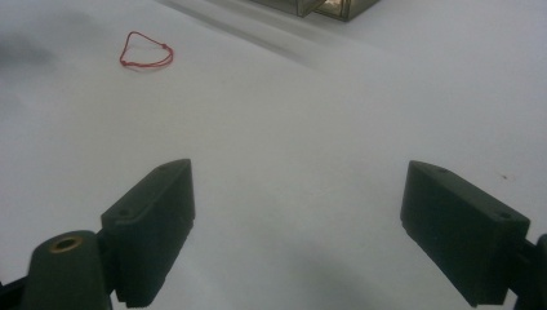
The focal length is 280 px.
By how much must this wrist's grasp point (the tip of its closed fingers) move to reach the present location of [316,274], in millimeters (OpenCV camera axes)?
(14, 55, 32)

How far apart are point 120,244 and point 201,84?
206 mm

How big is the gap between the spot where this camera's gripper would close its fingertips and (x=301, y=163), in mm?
77

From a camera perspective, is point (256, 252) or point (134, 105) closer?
point (256, 252)

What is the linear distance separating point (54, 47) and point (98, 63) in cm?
7.1

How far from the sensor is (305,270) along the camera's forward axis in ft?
0.48

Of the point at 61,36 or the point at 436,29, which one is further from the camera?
the point at 61,36

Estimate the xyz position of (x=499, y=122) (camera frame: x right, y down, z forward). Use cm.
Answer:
(16.5, -2.4, 20.3)

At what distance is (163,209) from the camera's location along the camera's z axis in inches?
2.84

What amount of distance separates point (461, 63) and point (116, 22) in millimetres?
369

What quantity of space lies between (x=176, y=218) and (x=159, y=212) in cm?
1.0

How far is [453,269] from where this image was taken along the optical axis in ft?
0.25

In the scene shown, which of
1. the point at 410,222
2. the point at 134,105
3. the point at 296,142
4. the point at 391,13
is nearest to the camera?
the point at 410,222

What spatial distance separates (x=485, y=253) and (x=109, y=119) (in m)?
0.25

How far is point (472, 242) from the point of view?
7.1 centimetres

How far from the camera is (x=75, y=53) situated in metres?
0.29

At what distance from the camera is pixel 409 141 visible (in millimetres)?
195

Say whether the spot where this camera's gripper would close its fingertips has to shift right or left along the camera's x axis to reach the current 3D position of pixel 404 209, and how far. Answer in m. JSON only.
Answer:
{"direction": "right", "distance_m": 0.037}

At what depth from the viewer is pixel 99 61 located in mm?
278

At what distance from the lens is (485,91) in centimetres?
22.4

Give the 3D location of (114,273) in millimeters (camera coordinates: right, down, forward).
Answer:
(-36, 27, 62)

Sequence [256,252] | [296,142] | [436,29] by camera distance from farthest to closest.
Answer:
[436,29] > [296,142] > [256,252]

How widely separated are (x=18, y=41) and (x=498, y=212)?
437mm

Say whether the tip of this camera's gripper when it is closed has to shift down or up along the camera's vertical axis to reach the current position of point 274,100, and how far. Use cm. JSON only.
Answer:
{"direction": "up", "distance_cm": 5.1}

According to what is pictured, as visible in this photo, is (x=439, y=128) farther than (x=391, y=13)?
No

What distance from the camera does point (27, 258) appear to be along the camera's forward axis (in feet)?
0.51

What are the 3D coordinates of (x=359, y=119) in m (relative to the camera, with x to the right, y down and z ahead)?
(0.065, -0.027, 0.212)
